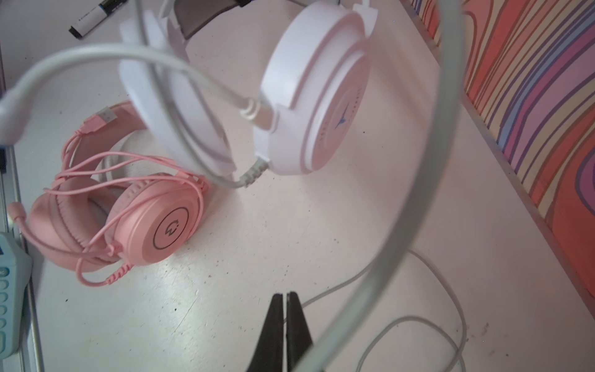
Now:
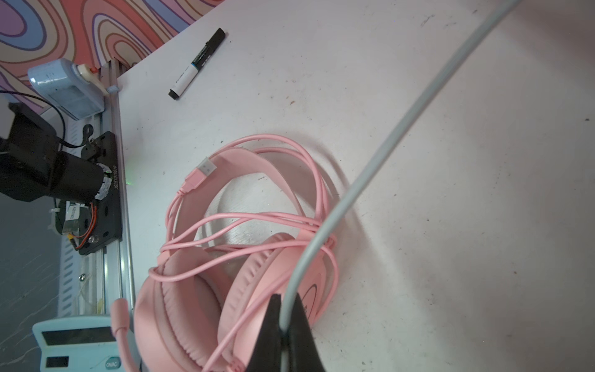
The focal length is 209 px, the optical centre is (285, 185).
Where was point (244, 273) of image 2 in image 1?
[127, 191]
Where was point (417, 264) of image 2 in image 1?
[262, 204]
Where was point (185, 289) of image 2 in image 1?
[78, 202]
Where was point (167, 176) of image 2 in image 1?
[65, 117]
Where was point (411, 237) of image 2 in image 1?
[262, 188]
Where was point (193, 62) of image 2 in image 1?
[101, 5]
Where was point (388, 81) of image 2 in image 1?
hidden
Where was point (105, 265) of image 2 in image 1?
out of view
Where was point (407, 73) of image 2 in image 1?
hidden
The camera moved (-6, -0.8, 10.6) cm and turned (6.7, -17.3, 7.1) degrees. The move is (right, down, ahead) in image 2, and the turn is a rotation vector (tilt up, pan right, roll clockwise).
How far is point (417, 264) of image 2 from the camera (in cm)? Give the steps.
Match in image 1: (262, 204)
Lens distortion: small
Without the rotation = (262, 204) rotated by (-6.7, 17.3, -7.1) degrees = (330, 228)
Parallax in x = 330 - 417 = -87 px
Pixels from centre = 330 - 285 = 45 px
Depth = (focal length * move right - pixels from centre * move ahead) / parallax = (209 * (-6) - 45 * 10.6) / (-87) = (-1254 - 477) / (-87) = -1731 / (-87) = 19.9 cm
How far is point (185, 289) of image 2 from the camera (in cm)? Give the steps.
Match in image 1: (78, 202)
Lens distortion: small, but non-square pixels can throw off triangulation
Estimated depth ~ 15.8 cm
